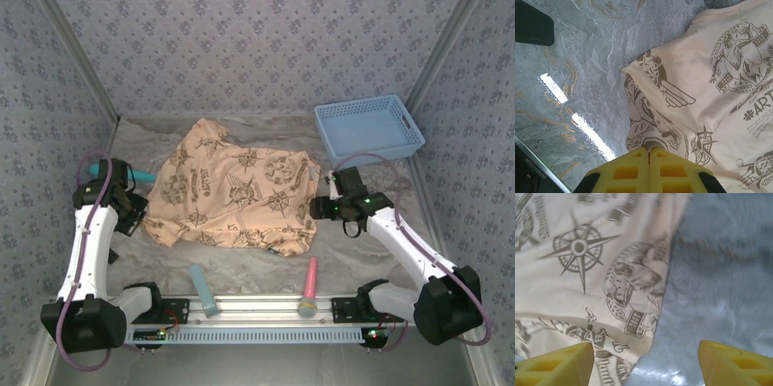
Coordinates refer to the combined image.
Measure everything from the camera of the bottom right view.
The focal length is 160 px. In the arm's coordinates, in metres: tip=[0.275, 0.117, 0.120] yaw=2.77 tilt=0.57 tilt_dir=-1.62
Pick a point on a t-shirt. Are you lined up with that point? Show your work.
T-shirt: at (591, 269)
Going straight down, the gripper lands at: (663, 325)
Error right in the picture ≈ -0.096 m
Error up in the picture ≈ 0.076 m
Picture right, in the arm's axes = (cos(yaw), sin(yaw)) = (cos(2.77), sin(2.77)) = (-0.932, 0.363)
Picture up, in the arm's axes = (-sin(yaw), cos(yaw)) = (-0.363, -0.932)
Move = error right · picture right + error up · picture up = -0.096 · (-0.932, 0.363) + 0.076 · (-0.363, -0.932) = (0.062, -0.106) m
New position = tip + move = (0.275, 0.117) + (0.062, -0.106) = (0.337, 0.011) m
Distance to move = √(0.062² + (-0.106)²) = 0.123 m
Lined up (within 0.02 m)? 0.123 ≥ 0.02, so no
